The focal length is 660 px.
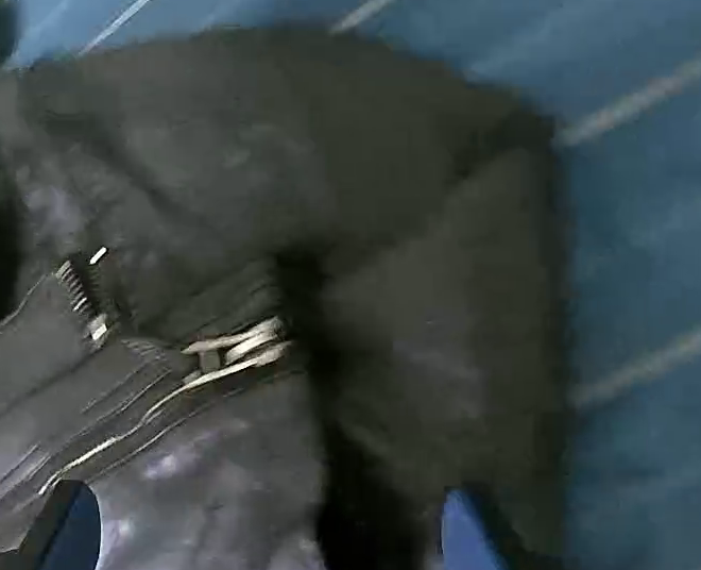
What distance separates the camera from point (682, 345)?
0.574ft

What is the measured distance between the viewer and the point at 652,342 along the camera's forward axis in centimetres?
17.8

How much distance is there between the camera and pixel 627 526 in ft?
0.580

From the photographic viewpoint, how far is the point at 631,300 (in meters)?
0.181

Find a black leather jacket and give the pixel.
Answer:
[189,453]

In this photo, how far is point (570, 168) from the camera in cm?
18.7

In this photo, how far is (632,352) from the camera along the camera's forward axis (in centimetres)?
18.0

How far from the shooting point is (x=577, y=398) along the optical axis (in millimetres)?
183

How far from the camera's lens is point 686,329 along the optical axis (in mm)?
175
